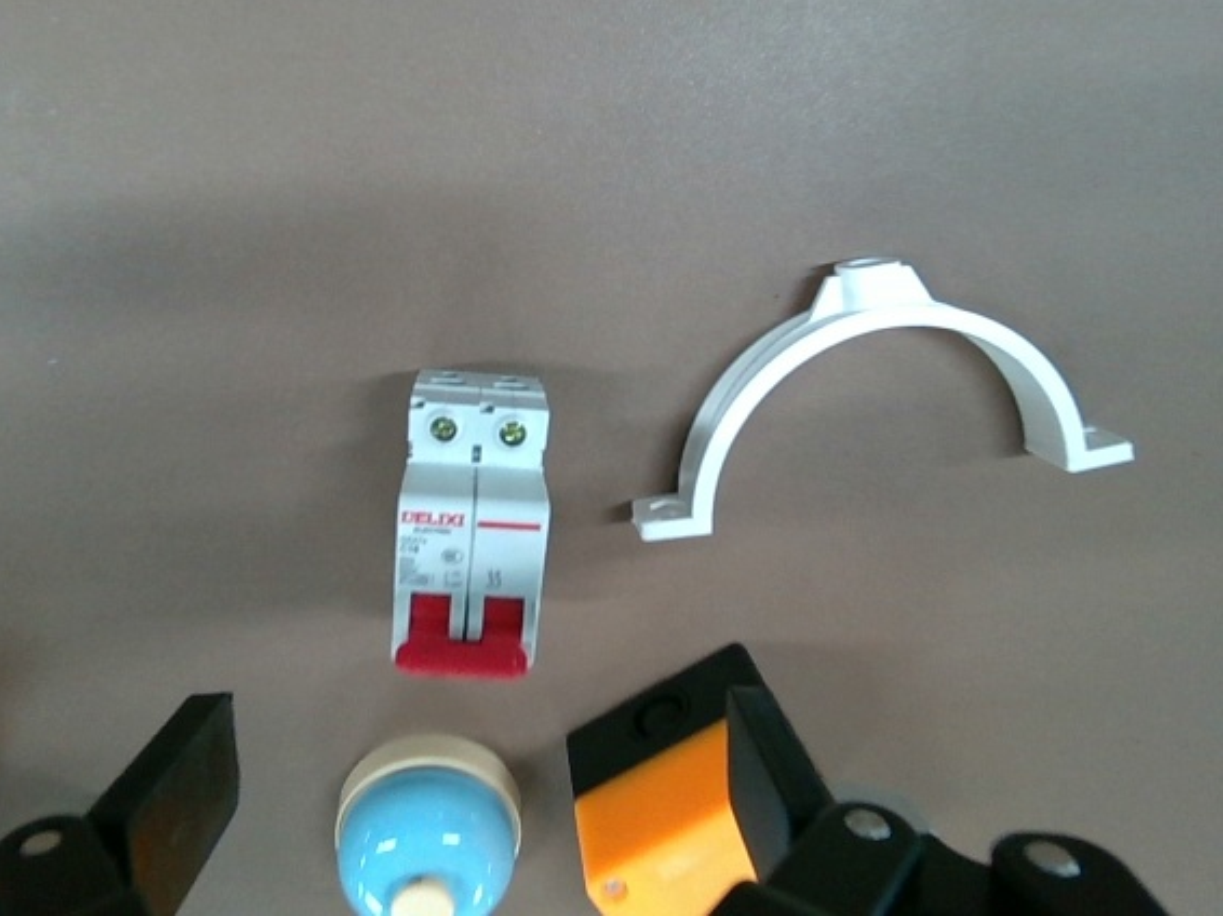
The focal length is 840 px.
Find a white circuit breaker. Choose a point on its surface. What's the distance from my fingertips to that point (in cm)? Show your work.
Where the fingertips would meet: at (481, 705), depth ≈ 16.4 cm
White circuit breaker: at (476, 504), depth ≈ 19.4 cm
Forward = object depth - fingertip depth = 19.4 - 16.4 = 3.0 cm
Right of the fingertips ≈ -0.3 cm
Down from the fingertips ≈ -3.6 cm
Total distance = √(forward² + right² + down²) = √(3.0² + (-0.3)² + (-3.6)²) = 4.7 cm
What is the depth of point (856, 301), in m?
0.235
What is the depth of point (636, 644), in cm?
27.8
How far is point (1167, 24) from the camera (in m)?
0.231
